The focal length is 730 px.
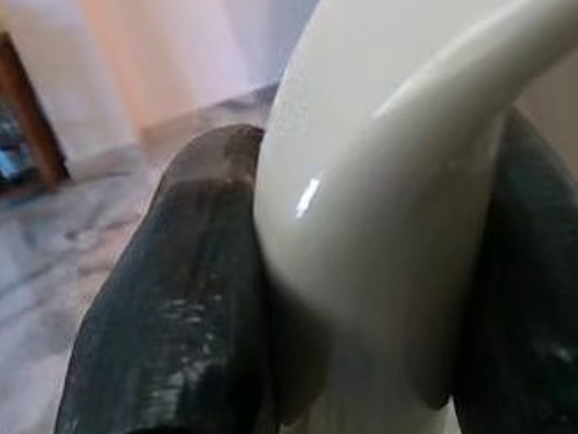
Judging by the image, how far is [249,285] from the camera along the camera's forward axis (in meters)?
0.064

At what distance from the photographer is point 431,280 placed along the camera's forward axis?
6.3cm

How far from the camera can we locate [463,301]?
0.068 meters

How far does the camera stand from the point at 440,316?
0.067 meters

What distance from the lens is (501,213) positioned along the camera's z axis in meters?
0.067

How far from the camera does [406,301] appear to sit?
6.4 cm

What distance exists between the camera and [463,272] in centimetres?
6.5

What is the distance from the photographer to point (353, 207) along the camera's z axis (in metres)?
0.057

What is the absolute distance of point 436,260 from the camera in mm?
62
